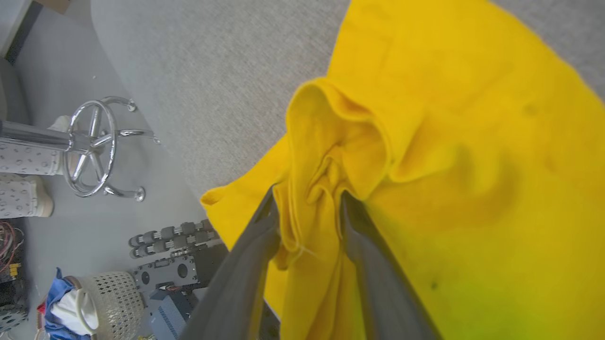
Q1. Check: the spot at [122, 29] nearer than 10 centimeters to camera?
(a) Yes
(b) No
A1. (b) No

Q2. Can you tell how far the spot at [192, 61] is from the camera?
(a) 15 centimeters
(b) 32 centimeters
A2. (a) 15 centimeters

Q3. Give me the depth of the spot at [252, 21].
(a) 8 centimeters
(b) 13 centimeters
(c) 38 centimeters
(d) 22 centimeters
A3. (b) 13 centimeters

